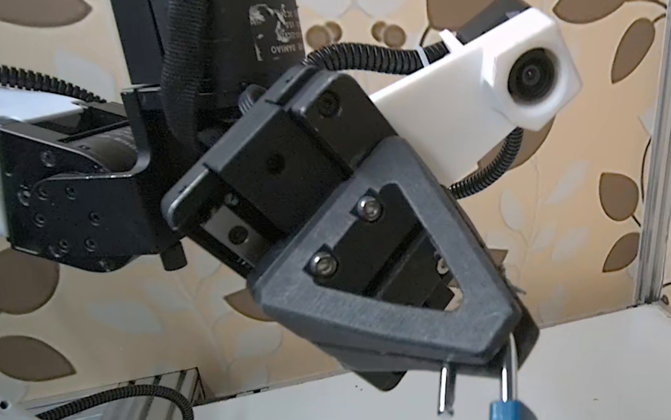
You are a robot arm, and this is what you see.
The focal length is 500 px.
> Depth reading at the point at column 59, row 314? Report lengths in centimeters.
74.3 cm.
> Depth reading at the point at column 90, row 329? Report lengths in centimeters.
75.2 cm.
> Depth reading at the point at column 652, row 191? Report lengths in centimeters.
72.2 cm.
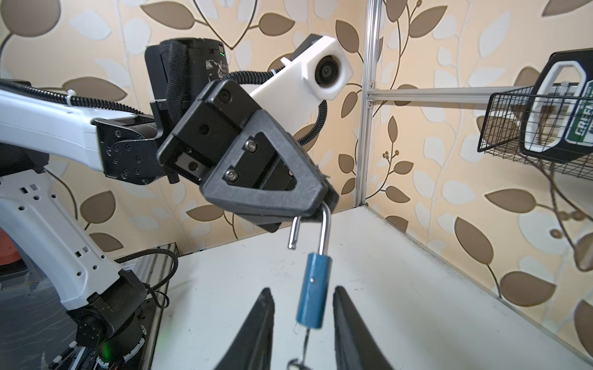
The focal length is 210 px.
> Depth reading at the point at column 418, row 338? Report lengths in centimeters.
40.4 cm.
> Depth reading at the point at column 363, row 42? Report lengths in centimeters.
73.9 cm.
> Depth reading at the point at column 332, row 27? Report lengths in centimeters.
67.8 cm.
